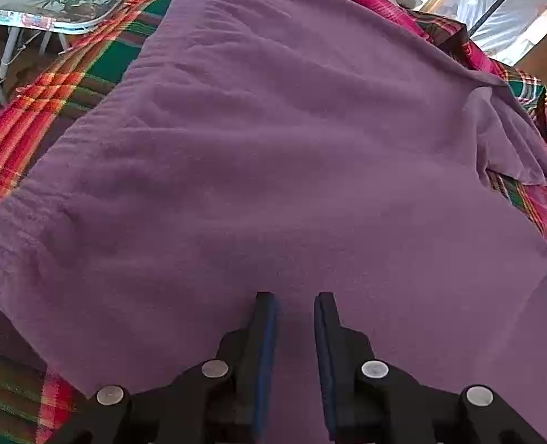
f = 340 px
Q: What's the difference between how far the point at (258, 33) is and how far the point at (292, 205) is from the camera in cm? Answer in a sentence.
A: From the camera, the point at (258, 33) is more distant than the point at (292, 205) by 5.9 cm.
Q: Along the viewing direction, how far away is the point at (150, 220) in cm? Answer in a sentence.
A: The depth of the point at (150, 220) is 11.8 cm.
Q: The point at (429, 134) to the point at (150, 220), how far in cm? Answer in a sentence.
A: As the crow flies, the point at (429, 134) to the point at (150, 220) is 21.2 cm.
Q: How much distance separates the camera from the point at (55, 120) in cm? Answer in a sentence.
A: The point at (55, 120) lies at roughly 12.8 cm from the camera.
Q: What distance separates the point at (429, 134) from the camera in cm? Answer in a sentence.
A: The point at (429, 134) lies at roughly 23.6 cm from the camera.
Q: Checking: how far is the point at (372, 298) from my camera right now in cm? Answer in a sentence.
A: In camera coordinates, the point at (372, 298) has a depth of 13.4 cm.
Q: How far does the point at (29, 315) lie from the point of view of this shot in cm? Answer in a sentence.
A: The range from the camera to the point at (29, 315) is 8.9 cm.
